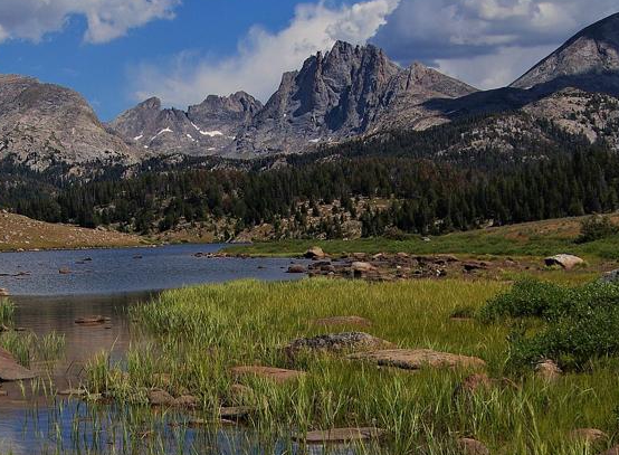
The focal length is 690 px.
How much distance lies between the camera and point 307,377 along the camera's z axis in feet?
51.9

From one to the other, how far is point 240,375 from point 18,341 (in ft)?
36.5

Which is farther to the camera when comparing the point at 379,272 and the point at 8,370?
the point at 379,272

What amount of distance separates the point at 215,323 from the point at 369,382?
14.2 meters

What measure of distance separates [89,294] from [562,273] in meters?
37.2

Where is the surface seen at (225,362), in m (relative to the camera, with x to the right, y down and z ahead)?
(-2.34, 3.76, 19.22)

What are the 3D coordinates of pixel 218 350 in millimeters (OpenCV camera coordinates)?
(-2780, 3759, 21137)

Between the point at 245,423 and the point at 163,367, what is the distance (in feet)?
17.8

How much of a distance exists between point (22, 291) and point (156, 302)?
71.7 ft

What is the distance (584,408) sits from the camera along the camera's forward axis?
482 inches

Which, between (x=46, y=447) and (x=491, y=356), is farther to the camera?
(x=491, y=356)

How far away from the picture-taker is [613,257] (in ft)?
217

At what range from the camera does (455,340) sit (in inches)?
829

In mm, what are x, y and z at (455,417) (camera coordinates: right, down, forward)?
(2659, 3465, 12512)

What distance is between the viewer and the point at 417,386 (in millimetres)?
14047

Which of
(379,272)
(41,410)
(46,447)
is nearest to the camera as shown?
(46,447)

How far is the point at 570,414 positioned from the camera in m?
11.9

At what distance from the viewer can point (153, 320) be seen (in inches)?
1227

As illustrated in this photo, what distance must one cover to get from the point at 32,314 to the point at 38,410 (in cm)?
2526

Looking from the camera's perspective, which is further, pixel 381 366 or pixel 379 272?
pixel 379 272

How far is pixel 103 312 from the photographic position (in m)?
39.3

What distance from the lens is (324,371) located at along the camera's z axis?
1575 cm

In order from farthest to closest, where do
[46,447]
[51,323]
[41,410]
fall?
1. [51,323]
2. [41,410]
3. [46,447]
